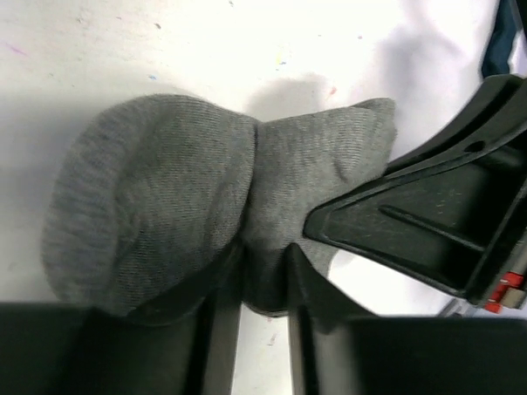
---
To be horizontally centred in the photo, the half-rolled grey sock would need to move right.
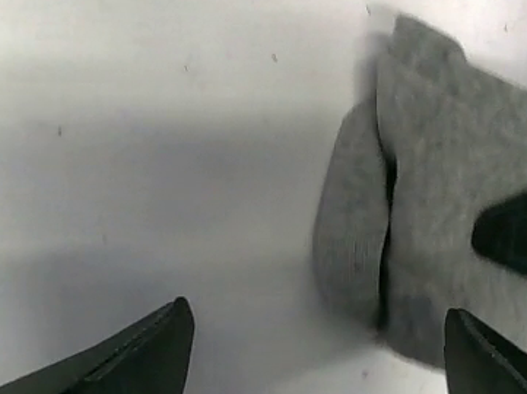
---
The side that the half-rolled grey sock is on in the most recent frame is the right.
